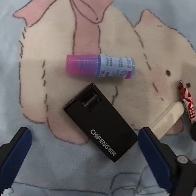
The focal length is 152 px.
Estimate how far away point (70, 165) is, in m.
0.121
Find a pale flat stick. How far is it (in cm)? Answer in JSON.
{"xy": [167, 119], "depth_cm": 13.2}
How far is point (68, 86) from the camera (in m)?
0.126
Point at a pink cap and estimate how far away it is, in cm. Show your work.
Location: (82, 65)
Edge pixels: (66, 65), (98, 65)
Span in the image = 98 - 66 = 32 px
True span: about 2.5 cm
Distance = focal length * true span / span in the image = 152 * 2.5 / 32 = 11.9 cm
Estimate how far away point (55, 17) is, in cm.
12.8
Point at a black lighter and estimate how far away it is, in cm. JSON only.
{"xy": [101, 122], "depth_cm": 12.0}
